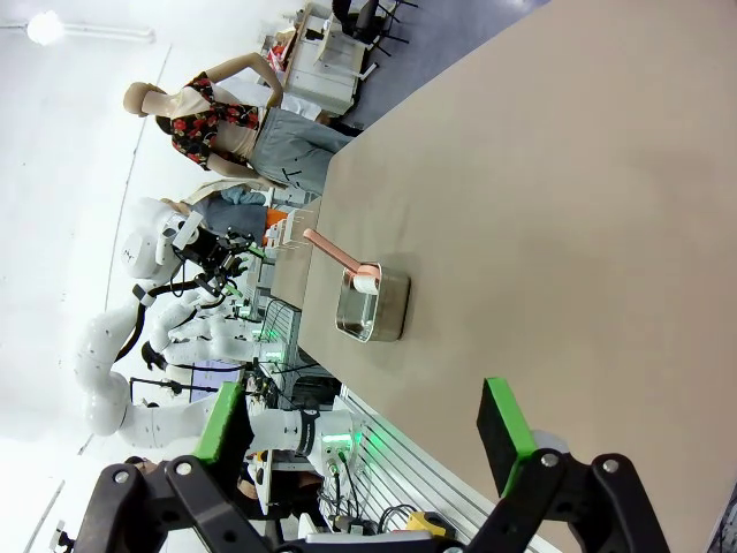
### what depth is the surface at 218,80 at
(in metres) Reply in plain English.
It's 1.53 metres away.

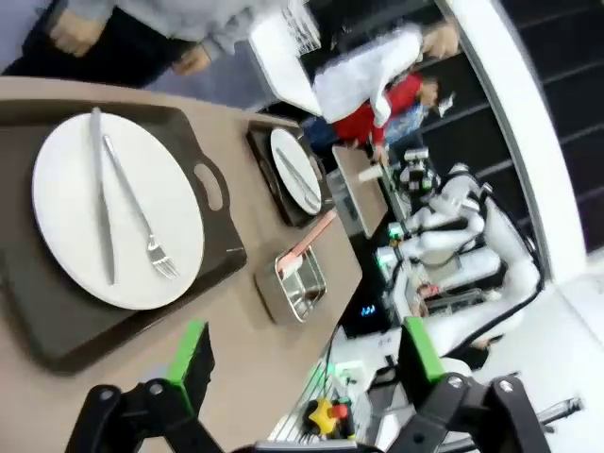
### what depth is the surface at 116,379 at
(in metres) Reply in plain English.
It's 0.30 metres away.

